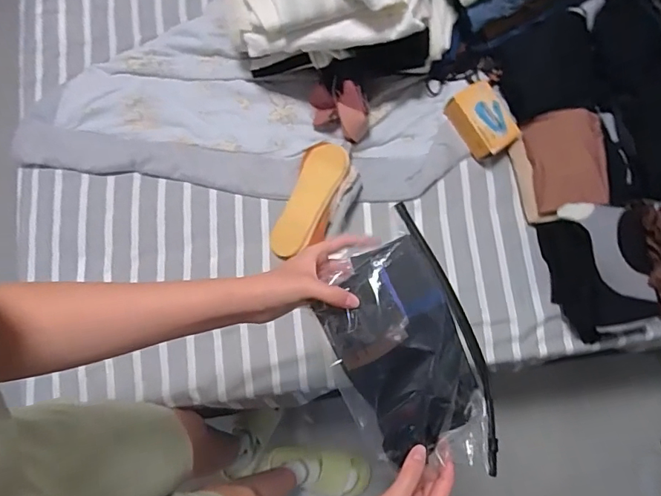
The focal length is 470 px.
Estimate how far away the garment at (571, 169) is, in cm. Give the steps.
Endpoints: (557, 110), (575, 203)
Physical size ≈ 15.5 cm
Size in pixels = √((575 - 557)² + (203 - 110)²) = 95 px
Distance from the camera = focal length · physical size / size in pixels = 470 · 15.5 / 95 = 76.7 cm
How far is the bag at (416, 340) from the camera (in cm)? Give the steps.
Endpoints: (385, 241), (494, 476)
Physical size ≈ 24.2 cm
Size in pixels = √((494 - 385)² + (476 - 241)²) = 259 px
Distance from the camera = focal length · physical size / size in pixels = 470 · 24.2 / 259 = 43.9 cm
